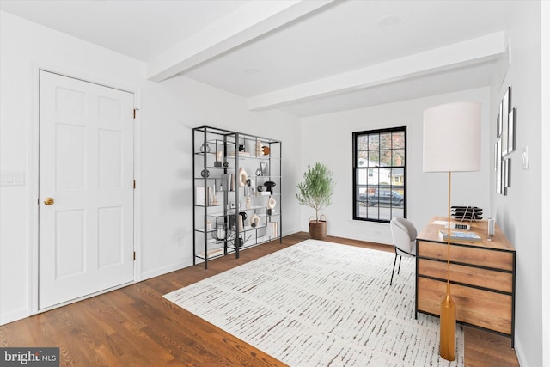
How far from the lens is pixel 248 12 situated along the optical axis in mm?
2258

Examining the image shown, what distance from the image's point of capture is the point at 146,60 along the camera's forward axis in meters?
3.30

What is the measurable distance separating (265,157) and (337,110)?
1.88m

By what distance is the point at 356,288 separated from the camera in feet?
10.0

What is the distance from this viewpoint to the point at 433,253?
224cm

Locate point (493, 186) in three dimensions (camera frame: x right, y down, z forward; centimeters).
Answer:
(309, 5, 377)

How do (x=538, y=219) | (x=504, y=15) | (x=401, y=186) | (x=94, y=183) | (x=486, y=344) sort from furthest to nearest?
(x=401, y=186)
(x=94, y=183)
(x=504, y=15)
(x=486, y=344)
(x=538, y=219)

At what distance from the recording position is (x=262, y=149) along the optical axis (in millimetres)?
4988

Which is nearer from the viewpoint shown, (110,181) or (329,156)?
(110,181)

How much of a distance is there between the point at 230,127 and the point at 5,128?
9.16ft

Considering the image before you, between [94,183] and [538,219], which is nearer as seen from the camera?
[538,219]

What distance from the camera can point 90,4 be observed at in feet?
7.43

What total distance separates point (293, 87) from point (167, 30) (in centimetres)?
213

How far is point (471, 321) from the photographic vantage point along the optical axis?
2.07 m

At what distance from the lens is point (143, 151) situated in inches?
132

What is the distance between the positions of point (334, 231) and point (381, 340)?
3.74 m

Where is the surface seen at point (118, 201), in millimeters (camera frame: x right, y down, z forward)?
(-1836, 211, 3125)

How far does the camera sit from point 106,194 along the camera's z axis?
119 inches

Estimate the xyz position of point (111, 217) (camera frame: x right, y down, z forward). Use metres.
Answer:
(-1.88, 0.40, 3.07)

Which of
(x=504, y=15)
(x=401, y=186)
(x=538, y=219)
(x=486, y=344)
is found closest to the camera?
(x=538, y=219)

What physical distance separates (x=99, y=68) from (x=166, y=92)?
0.81 metres

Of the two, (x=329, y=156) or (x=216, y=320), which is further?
(x=329, y=156)

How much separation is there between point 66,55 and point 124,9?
36.6 inches
